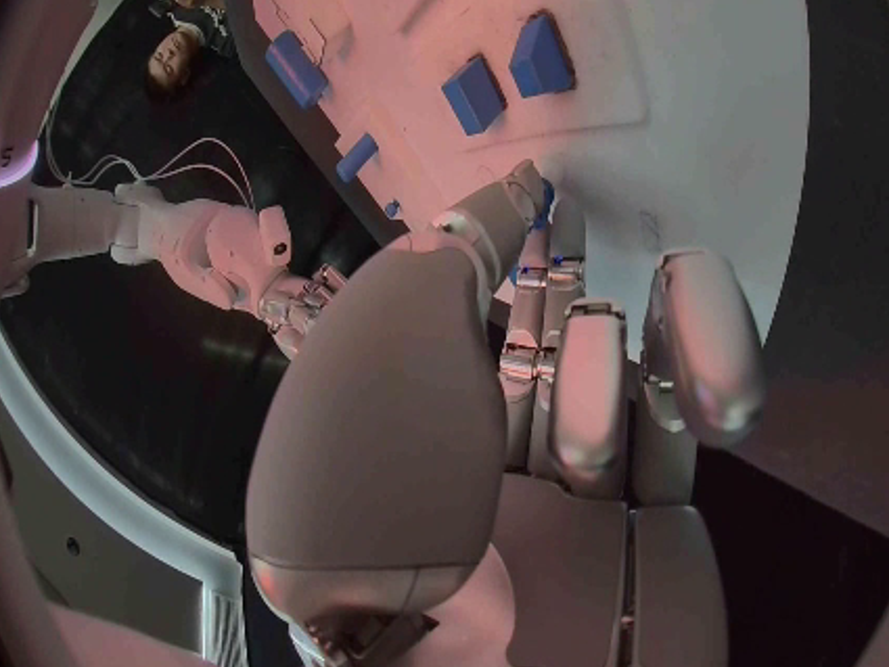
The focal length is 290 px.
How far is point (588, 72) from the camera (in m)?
0.081
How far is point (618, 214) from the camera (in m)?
0.125
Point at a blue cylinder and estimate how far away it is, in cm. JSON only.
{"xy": [365, 149], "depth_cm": 21.8}
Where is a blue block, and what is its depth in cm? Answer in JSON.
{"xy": [471, 95], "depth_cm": 10.6}
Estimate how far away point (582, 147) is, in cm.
11.3
